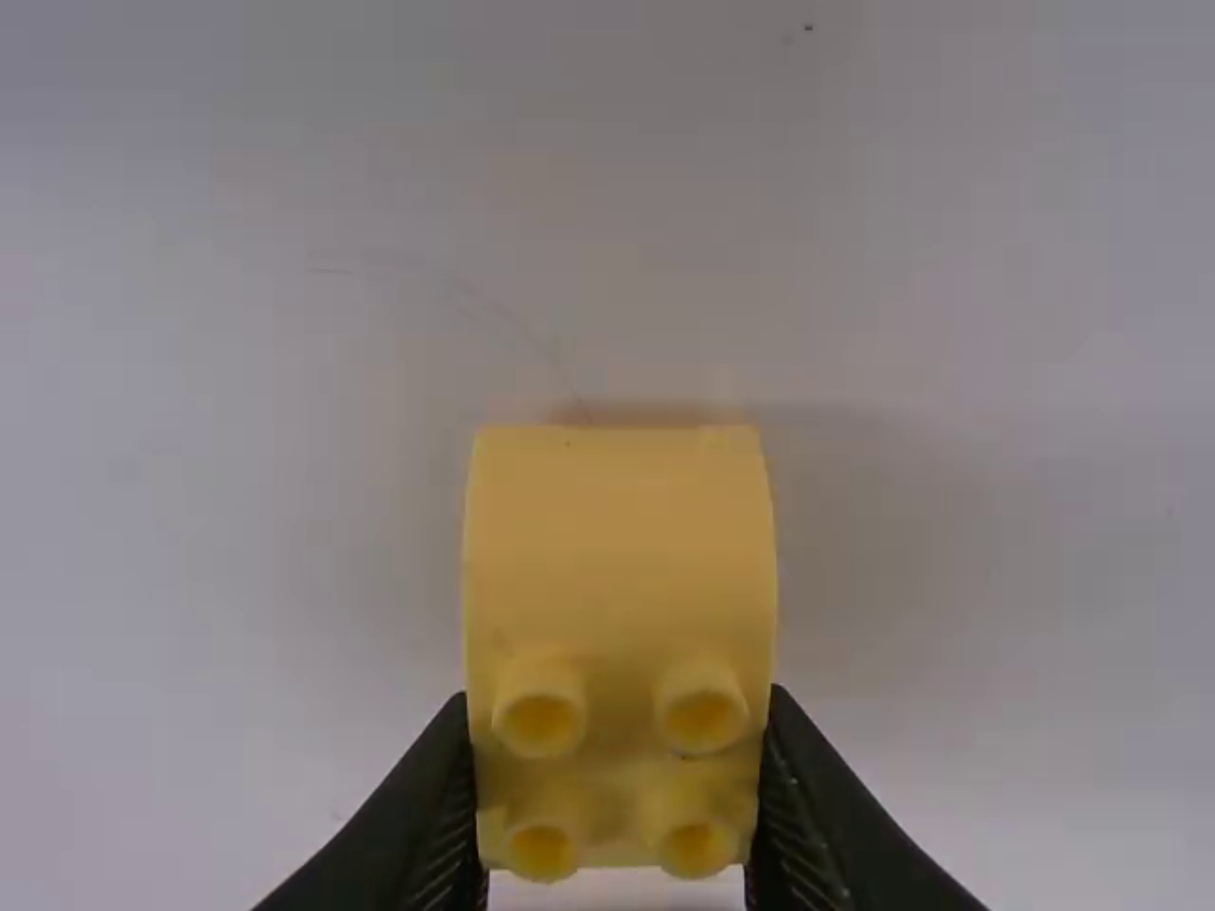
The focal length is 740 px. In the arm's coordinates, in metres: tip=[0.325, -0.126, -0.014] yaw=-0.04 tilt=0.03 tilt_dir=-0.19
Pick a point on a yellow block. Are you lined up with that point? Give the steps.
Yellow block: pixel (621, 545)
Spot straight below the gripper: (627, 731)
Error right in the image ≈ 0.000 m
Error up in the image ≈ 0.030 m
Image right, in the arm's axes = (cos(yaw), sin(yaw)) = (cos(-0.04), sin(-0.04)) = (0.999, -0.040)
Image up, in the arm's axes = (-sin(yaw), cos(yaw)) = (0.040, 0.999)
Move = error right × image right + error up × image up = 0.000 × (0.999, -0.040) + 0.030 × (0.040, 0.999) = (0.001, 0.030) m
New position = tip + move = (0.325, -0.126) + (0.001, 0.030) = (0.326, -0.096) m
Length of the move = √(0.001² + 0.030²) = 0.030 m
Lined up (within 0.02 m)? 0.030 ≥ 0.02, so no
